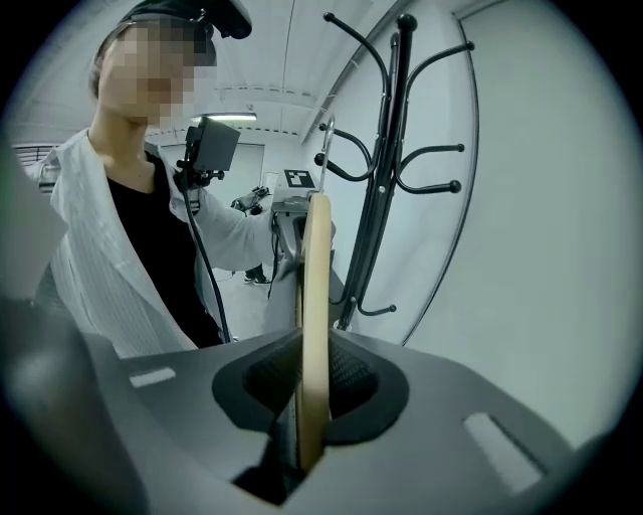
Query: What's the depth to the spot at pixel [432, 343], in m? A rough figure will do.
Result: 0.5
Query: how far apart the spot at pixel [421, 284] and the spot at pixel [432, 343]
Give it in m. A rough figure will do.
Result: 0.3
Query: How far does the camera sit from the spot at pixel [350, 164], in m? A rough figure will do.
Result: 1.2
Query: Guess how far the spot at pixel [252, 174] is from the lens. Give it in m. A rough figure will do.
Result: 3.7
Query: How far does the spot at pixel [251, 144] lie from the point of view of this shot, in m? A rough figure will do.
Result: 3.4
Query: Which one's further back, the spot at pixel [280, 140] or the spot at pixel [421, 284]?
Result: spot at pixel [280, 140]
